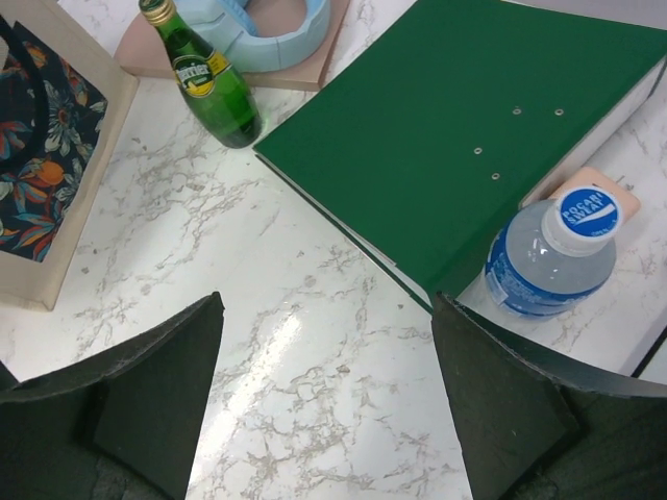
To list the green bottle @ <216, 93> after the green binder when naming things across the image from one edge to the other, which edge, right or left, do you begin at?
Right.
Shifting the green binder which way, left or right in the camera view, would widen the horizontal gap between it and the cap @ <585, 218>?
Left.
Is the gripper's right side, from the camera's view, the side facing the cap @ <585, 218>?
Yes.
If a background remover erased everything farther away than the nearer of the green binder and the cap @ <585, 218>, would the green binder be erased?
Yes.
